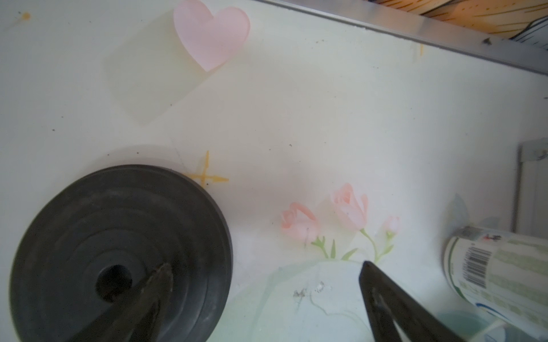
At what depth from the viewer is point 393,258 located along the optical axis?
0.463ft

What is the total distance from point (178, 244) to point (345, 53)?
0.584 feet

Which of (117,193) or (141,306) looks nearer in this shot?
(141,306)

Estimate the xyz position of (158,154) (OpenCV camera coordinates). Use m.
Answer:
(-0.075, -0.007, 0.131)

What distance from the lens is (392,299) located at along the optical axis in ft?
0.241

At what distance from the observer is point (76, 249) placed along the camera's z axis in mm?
112

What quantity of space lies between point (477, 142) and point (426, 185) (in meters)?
0.060

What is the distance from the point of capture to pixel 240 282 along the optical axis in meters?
0.130

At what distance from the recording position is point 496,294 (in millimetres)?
107

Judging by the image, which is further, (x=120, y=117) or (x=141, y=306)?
(x=120, y=117)

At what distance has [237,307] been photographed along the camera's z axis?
0.420ft

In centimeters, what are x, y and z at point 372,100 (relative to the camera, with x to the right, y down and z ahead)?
(8.3, -4.8, 15.2)

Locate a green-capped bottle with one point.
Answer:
(498, 276)

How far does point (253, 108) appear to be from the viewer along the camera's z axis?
0.140 metres

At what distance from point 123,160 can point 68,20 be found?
10.0 cm

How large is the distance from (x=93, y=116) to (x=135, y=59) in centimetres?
4.6

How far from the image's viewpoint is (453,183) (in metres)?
0.153

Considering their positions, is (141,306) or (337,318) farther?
(337,318)
